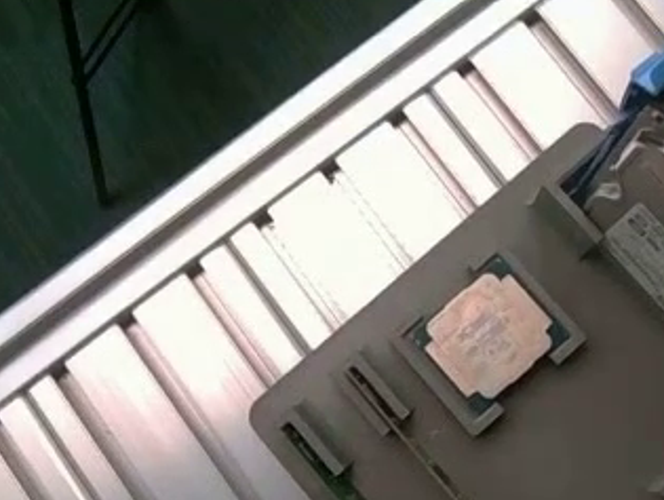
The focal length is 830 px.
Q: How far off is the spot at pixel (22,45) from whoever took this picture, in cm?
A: Approximately 138.1 cm.
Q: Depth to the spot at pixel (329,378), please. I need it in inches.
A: Approximately 14.7 in.
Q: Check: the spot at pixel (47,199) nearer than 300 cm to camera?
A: Yep.
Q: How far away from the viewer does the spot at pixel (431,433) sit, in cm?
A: Approximately 36.0 cm.
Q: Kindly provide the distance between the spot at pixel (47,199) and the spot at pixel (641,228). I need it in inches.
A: Approximately 46.3 in.
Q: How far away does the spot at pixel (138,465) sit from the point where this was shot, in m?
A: Approximately 0.386 m.
